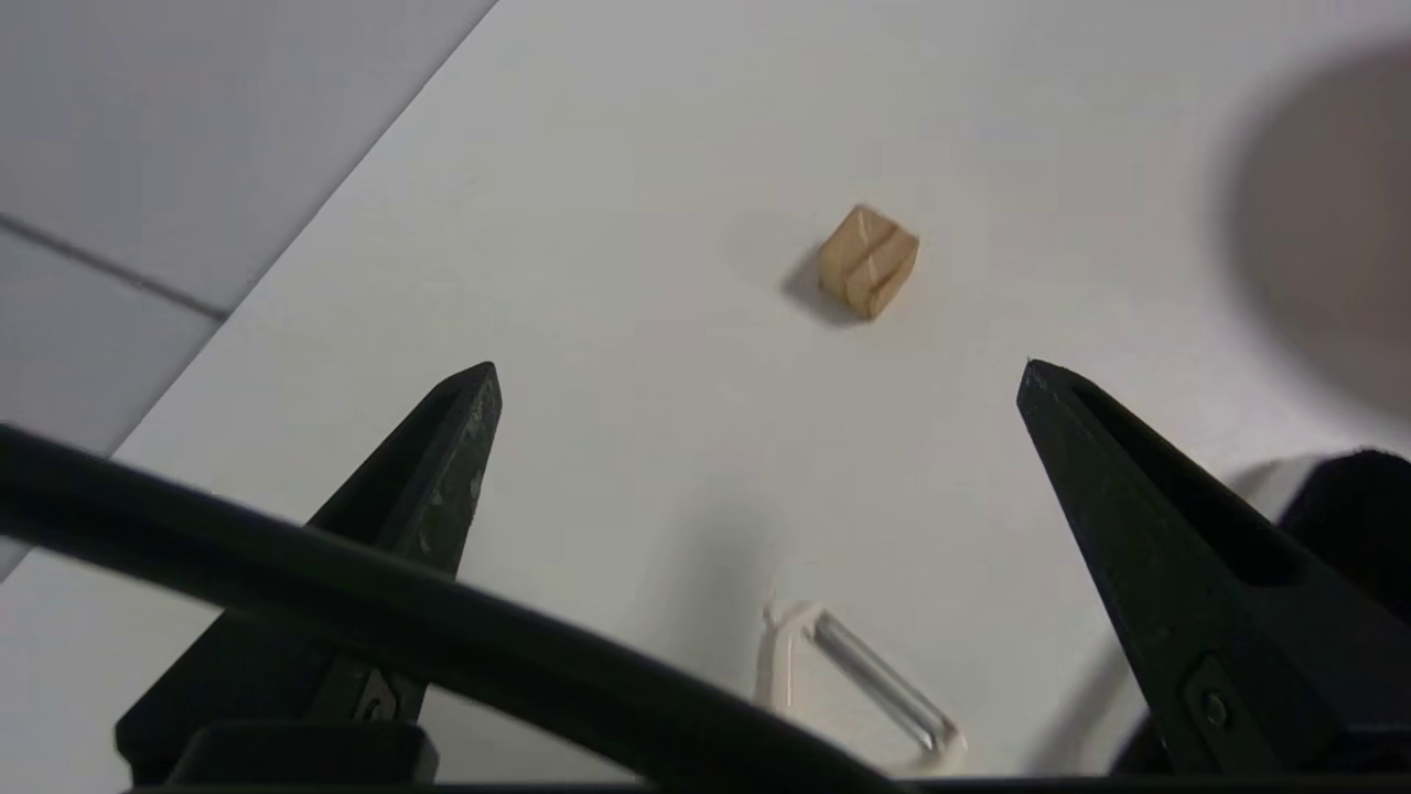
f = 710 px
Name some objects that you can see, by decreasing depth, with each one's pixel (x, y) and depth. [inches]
1. small wooden block: [869, 258], 9.3 in
2. white plastic object: [941, 744], 8.6 in

